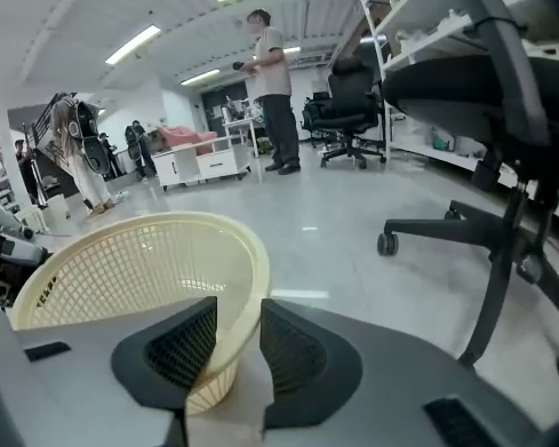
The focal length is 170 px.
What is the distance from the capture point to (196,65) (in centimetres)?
345.9

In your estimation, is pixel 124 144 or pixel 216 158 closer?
pixel 216 158

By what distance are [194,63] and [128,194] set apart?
429.3 cm

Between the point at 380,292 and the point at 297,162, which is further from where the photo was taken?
the point at 297,162

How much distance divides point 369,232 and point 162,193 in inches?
78.20

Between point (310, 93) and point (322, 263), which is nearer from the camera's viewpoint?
point (322, 263)

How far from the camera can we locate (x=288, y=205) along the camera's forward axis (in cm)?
93.5

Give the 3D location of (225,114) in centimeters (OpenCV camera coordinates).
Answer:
(-97.4, -214.1, 289.4)

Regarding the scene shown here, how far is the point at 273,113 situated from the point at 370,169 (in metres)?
0.99

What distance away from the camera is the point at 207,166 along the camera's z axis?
153.1cm

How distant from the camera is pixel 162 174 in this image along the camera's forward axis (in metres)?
1.57

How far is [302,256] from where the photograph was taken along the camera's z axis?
54.8cm

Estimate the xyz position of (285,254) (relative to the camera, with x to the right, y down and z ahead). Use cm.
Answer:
(2.0, 10.1, 56.5)

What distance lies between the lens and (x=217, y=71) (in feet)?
11.73

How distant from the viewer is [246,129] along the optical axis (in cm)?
350.8

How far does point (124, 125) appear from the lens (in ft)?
11.50

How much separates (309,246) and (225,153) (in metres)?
1.31

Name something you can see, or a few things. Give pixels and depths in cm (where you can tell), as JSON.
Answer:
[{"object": "person", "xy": [268, 80], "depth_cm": 123.2}, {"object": "wastebasket", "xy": [143, 263]}]
